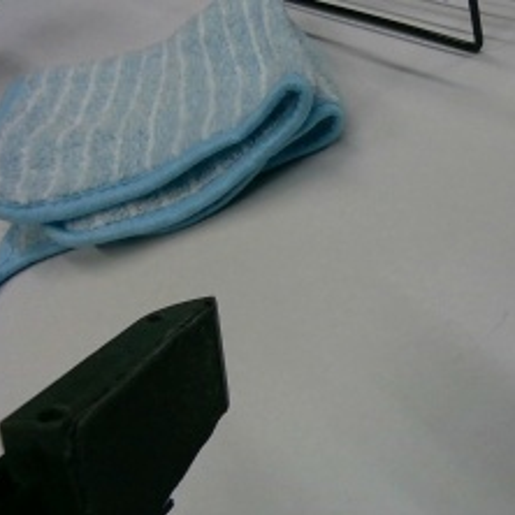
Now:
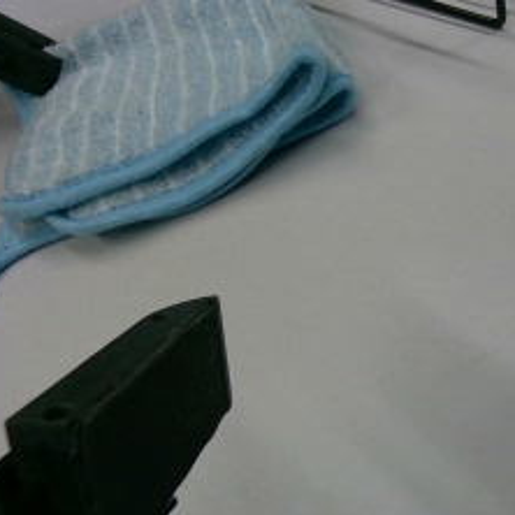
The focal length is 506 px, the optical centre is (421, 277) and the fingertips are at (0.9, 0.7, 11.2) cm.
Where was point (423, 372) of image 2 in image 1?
[404, 373]
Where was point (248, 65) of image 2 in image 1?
[244, 90]
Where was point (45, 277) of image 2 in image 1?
[44, 289]
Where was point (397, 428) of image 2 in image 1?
[381, 426]
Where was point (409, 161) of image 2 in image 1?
[392, 180]
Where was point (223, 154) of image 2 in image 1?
[214, 174]
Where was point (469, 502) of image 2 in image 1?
[460, 502]
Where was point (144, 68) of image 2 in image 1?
[149, 90]
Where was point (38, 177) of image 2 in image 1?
[33, 184]
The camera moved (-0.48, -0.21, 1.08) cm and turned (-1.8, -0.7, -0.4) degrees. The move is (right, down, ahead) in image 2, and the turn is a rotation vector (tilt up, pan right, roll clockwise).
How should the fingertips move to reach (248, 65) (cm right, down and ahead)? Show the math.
Same point in image 1: (244, 90)
Lens distortion: small
Corrected for the turn = (244, 90) rotated by (1.8, 0.7, 0.4) degrees = (250, 71)
Disparity in y = 71 - 65 = 6 px, too small to triangulate
Estimated depth ≈ 21.5 cm
Right of the camera = (x - centre x) × depth / focal length = (248 - 421) × 21.5 / 506 = -7.4 cm
Down from the camera = (y - centre y) × depth / focal length = (65 - 277) × 21.5 / 506 = -9.0 cm
Offset = (right, down, depth) - fingertips = (-7.4, -9.0, 21.5) - (0.9, 0.7, 11.2) = (-8.3, -9.7, 10.3) cm
Would closing now pinch that exact spot? no
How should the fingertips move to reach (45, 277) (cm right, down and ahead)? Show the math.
Same point in image 1: (44, 289)
Lens distortion: small
Corrected for the turn = (44, 289) rotated by (1.8, 0.7, 0.4) degrees = (54, 270)
Disparity in x = 54 - 45 = 9 px, too small to triangulate
Estimated depth ≈ 20.3 cm
Right of the camera ≈ -15.3 cm
Down from the camera ≈ 0.0 cm
Offset = (right, down, depth) - fingertips = (-15.3, 0.0, 20.3) - (0.9, 0.7, 11.2) = (-16.2, -0.7, 9.1) cm
Would closing now pinch that exact spot? no
